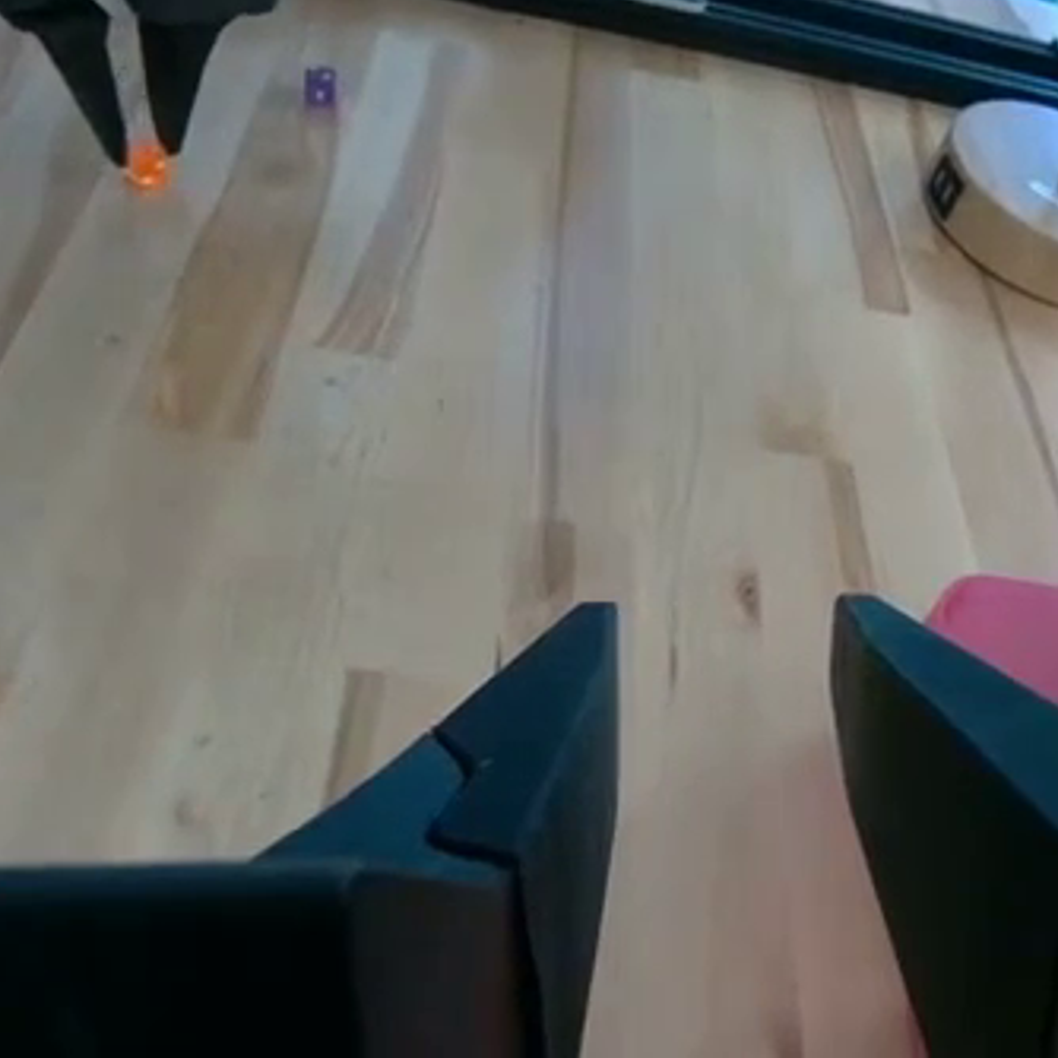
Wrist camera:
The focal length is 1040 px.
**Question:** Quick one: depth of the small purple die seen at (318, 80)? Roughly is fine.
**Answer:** 48cm

